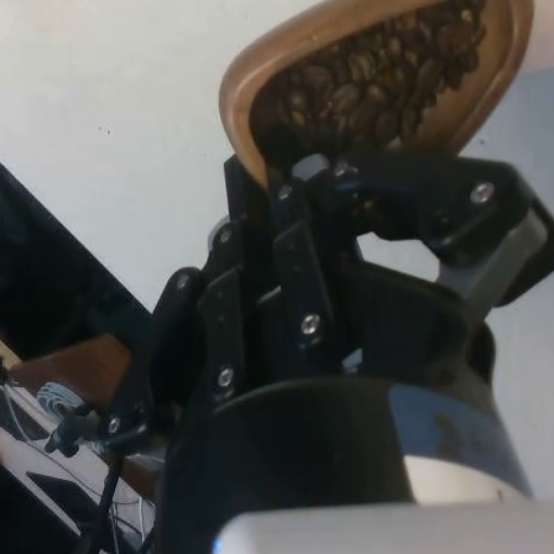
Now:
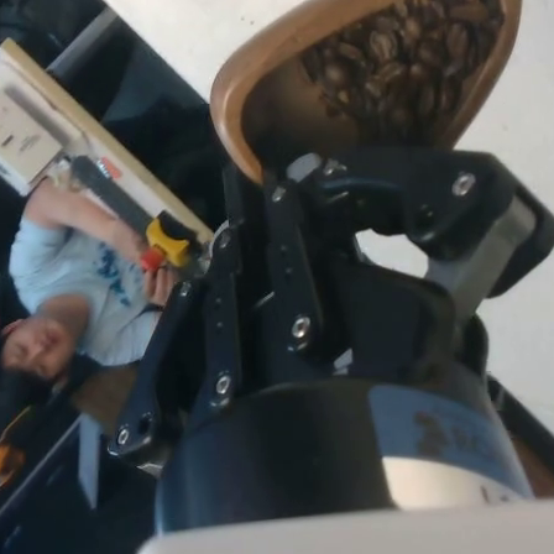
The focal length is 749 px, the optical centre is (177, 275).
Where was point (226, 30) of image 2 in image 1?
[78, 140]
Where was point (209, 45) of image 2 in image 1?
[57, 154]
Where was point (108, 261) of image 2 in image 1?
out of view
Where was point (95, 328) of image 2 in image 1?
out of view
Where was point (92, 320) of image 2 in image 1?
out of view
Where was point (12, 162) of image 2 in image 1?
out of view
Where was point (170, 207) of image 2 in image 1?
out of view
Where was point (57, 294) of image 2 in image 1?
out of view
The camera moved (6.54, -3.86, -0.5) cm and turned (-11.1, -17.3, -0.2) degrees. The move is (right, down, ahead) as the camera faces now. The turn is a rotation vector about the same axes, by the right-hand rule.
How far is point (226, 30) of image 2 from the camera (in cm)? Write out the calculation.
Match in image 1: (78, 140)
Lens distortion: small
Without the rotation = (78, 140) rotated by (11.1, 17.3, 0.2) degrees = (308, -20)
Shift in x = 308 − 226 = 82 px
Pixels from centre = 308 − 177 = 131 px
Depth = (focal length × move right − pixels from centre × move ahead) / shift = (749 × 6.54 − 131 × (-0.5)) / 82 = (4898.46 − (-65.5)) / 82 = 4963.96 / 82 = 60.5 cm
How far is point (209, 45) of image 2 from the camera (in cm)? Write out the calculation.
Match in image 1: (57, 154)
Lens distortion: small
Without the rotation = (57, 154) rotated by (11.1, 17.3, 0.2) degrees = (286, -2)
Shift in x = 286 − 209 = 77 px
Pixels from centre = 286 − 177 = 109 px
Depth = (focal length × move right − pixels from centre × move ahead) / shift = (749 × 6.54 − 109 × (-0.5)) / 77 = (4898.46 − (-54.5)) / 77 = 4952.96 / 77 = 64.3 cm
